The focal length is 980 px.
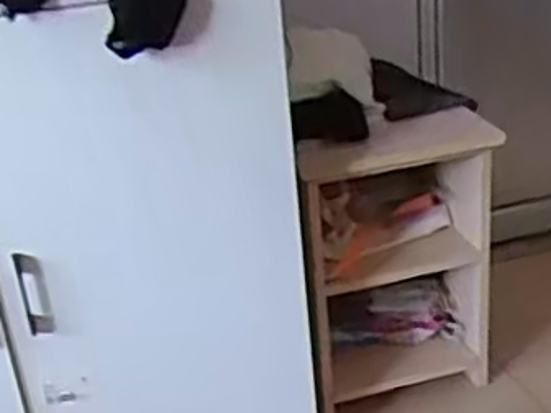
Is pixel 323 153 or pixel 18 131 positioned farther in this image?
pixel 323 153

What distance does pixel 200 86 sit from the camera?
4.152 ft

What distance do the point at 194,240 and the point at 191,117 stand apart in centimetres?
19.1

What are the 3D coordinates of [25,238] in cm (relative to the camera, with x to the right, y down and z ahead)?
(-31.2, 4.2, 127.4)

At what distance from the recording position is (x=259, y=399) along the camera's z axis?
149.3 cm

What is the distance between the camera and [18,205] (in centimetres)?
125.4

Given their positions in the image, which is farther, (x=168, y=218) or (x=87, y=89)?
(x=168, y=218)

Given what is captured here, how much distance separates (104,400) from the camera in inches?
54.31

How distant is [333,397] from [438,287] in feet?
0.86

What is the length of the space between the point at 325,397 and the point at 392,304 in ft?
0.65

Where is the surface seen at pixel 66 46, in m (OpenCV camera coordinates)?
(-0.236, -0.181, 1.170)

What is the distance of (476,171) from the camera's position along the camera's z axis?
161.4 cm

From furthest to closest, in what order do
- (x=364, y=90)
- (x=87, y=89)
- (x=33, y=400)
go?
1. (x=364, y=90)
2. (x=33, y=400)
3. (x=87, y=89)

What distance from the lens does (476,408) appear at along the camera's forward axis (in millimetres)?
1707

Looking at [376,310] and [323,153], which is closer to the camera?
[323,153]

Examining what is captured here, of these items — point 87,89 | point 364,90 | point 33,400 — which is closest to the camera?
point 87,89

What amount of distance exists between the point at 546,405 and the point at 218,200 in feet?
2.56

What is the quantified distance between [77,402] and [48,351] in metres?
0.09

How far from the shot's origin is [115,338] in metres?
1.36

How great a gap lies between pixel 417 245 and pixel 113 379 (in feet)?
1.83

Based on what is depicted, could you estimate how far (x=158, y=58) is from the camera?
47.63 inches

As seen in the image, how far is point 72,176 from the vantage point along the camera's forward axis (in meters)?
1.27

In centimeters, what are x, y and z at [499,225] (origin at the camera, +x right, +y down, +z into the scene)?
(49.8, 4.1, 214.5)
